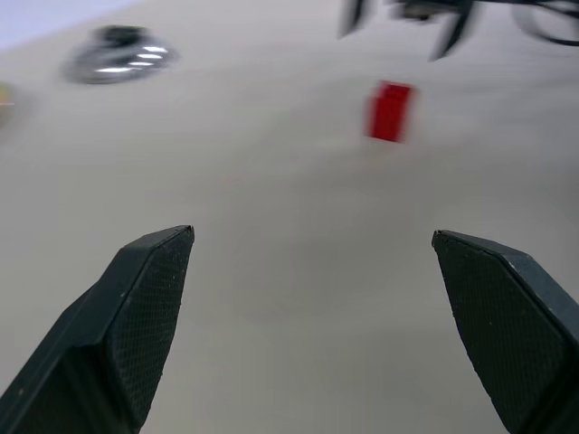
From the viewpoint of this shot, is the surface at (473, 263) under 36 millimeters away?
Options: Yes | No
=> No
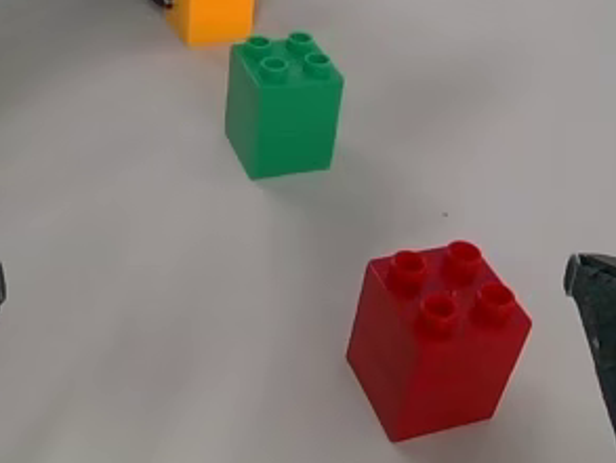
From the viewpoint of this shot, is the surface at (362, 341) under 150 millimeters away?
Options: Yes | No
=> No
